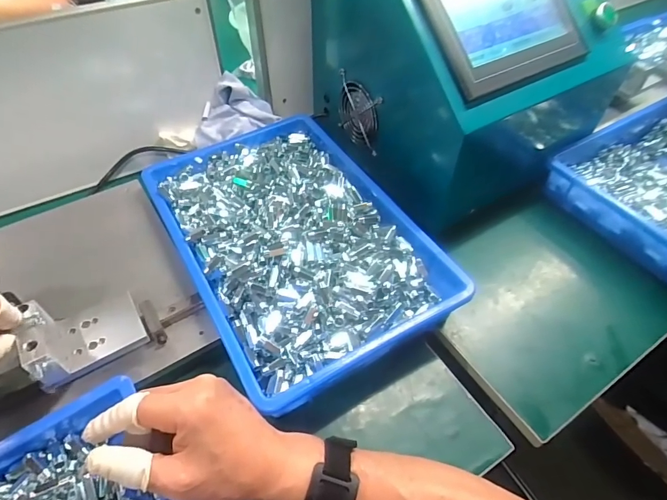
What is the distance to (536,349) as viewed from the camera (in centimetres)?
45.7

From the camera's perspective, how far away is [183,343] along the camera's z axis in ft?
1.391

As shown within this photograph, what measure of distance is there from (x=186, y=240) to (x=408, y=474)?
1.046ft

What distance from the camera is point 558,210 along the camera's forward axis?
1.864 ft

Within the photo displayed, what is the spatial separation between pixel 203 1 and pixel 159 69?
105 mm

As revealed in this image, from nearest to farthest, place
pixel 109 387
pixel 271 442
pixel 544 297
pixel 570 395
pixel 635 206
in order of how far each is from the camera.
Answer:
pixel 271 442 < pixel 109 387 < pixel 570 395 < pixel 544 297 < pixel 635 206

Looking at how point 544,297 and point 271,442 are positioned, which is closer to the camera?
point 271,442

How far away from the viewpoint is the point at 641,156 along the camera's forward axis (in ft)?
2.077

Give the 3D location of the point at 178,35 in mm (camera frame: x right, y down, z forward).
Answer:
(-198, -274, 537)

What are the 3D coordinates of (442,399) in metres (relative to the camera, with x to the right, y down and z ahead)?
(0.107, 0.147, 0.413)

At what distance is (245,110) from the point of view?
2.035 feet

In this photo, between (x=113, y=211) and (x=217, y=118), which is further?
(x=217, y=118)

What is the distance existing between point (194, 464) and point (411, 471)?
0.161 m

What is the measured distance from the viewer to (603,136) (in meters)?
0.606

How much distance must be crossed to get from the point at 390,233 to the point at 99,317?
313 millimetres

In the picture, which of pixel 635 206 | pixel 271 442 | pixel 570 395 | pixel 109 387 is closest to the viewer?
pixel 271 442

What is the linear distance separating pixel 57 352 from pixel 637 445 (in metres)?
0.819

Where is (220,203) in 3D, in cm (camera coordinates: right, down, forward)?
(-13.0, -5.3, 48.5)

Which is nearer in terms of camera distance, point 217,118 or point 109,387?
point 109,387

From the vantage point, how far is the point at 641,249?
50.9cm

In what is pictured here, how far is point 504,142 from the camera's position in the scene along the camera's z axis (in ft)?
1.891

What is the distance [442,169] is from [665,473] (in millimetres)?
604

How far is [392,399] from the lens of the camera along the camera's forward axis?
0.421m
